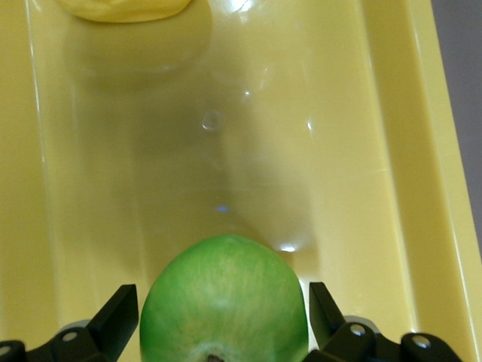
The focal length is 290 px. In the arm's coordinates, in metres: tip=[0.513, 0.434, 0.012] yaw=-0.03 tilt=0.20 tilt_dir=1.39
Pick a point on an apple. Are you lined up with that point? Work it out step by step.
Apple: pixel (227, 303)
Where the gripper would land: (223, 288)
Gap right in the image ≈ 0.004 m
Gap up in the image ≈ 0.010 m (measured parallel to the ground, though from here the point appears below the landing spot)
Image right, in the arm's axes = (cos(yaw), sin(yaw)) = (cos(-0.03), sin(-0.03)) = (1.000, -0.030)
Image up, in the arm's axes = (-sin(yaw), cos(yaw)) = (0.030, 1.000)
Move = gap right × image right + gap up × image up = 0.004 × (1.000, -0.030) + 0.010 × (0.030, 1.000) = (0.004, 0.010) m
New position = tip + move = (0.513, 0.434) + (0.004, 0.010) = (0.517, 0.444) m
Length of the move = √(0.004² + 0.010²) = 0.011 m
Lined up (within 0.02 m)? 0.011 < 0.02, so yes
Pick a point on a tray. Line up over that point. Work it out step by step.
Tray: pixel (287, 124)
Where the gripper would land: (223, 288)
Gap right in the image ≈ 0.041 m
Gap up in the image ≈ 0.096 m
Image right, in the arm's axes = (cos(yaw), sin(yaw)) = (cos(-0.03), sin(-0.03)) = (1.000, -0.030)
Image up, in the arm's axes = (-sin(yaw), cos(yaw)) = (0.030, 1.000)
Move = gap right × image right + gap up × image up = 0.041 × (1.000, -0.030) + 0.096 × (0.030, 1.000) = (0.044, 0.095) m
New position = tip + move = (0.513, 0.434) + (0.044, 0.095) = (0.557, 0.529) m
Length of the move = √(0.044² + 0.095²) = 0.105 m
Lined up to begin with (within 0.02 m)? 0.105 ≥ 0.02, so no
